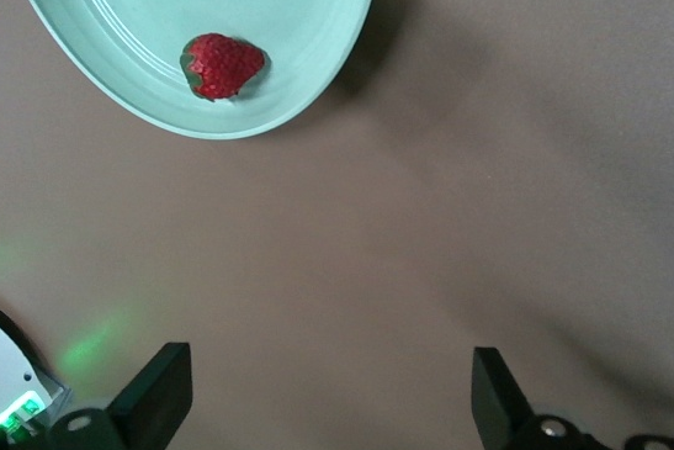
Seen from the wrist camera, the pale mint plate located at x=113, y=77 is offset from the fingertips by 12.3 cm left.
Along the gripper's pointing direction, the pale mint plate lies ahead of the fingertips by 10.0 cm.
To point straight at the pale mint plate, the robot's hand shifts in its camera picture up.
